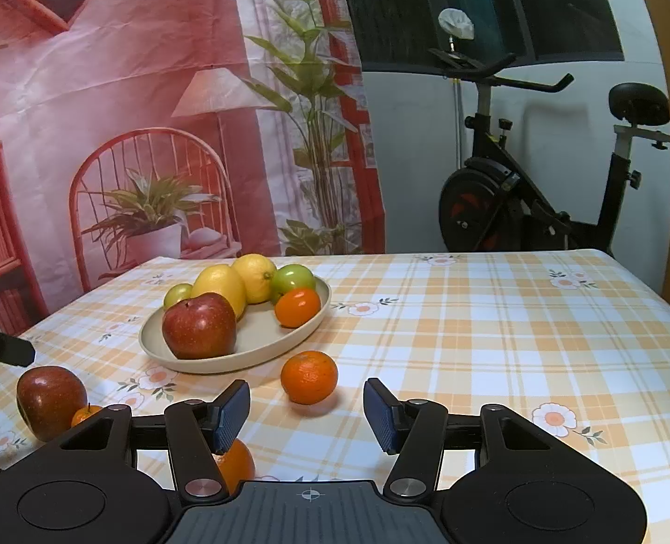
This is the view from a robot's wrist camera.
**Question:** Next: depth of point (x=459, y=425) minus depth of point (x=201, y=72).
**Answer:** Around -25.1 in.

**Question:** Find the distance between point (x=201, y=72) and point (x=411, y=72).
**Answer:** Around 42.5 in.

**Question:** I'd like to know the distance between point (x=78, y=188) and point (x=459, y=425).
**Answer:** Around 33.2 in.

